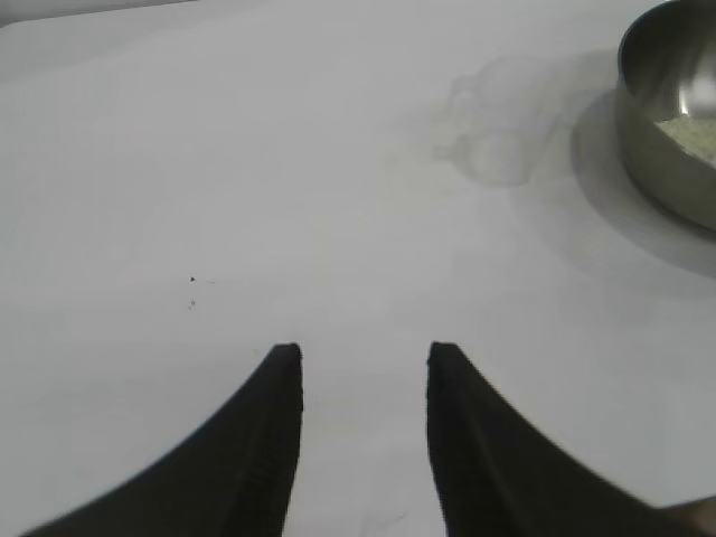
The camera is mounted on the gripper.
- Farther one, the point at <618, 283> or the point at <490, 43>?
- The point at <490, 43>
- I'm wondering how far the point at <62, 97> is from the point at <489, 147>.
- About 36.9 centimetres
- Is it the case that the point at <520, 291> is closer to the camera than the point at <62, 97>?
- Yes
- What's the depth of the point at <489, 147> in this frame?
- About 47.2 centimetres
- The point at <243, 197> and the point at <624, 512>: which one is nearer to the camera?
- The point at <624, 512>
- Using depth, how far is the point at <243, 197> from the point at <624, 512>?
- About 40.2 centimetres
